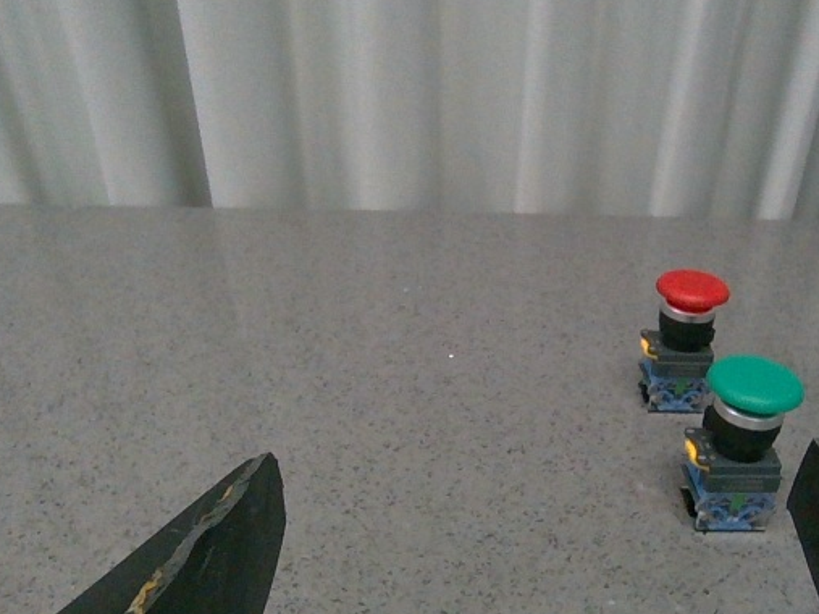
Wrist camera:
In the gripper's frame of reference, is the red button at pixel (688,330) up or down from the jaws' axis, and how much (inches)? The TCP, moving up or down in the tool frame to center on the red button at pixel (688,330), needs to go 4.1 inches down.
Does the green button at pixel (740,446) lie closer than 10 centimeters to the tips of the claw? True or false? false
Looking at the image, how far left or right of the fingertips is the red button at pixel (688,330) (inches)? My estimate is 4.2 inches to the right.
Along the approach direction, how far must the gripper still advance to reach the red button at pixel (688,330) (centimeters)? I'd say 22.0 centimeters.
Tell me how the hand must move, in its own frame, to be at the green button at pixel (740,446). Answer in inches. Shift 4.1 inches to the right, 4.2 inches down and 5.1 inches forward.
